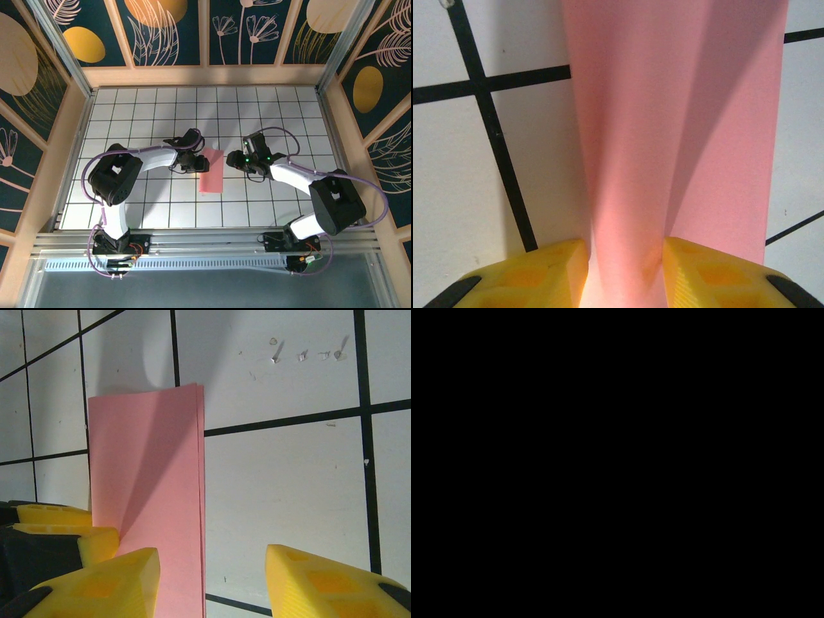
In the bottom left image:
### How much approach distance remains between the fingertips and the paper at column 147, row 477, in mm? Roughly is fine.
87

### How far sideways must you move the gripper to be aligned with the paper at column 147, row 477, in mm? Roughly is fine. Use signs: + is left.
43

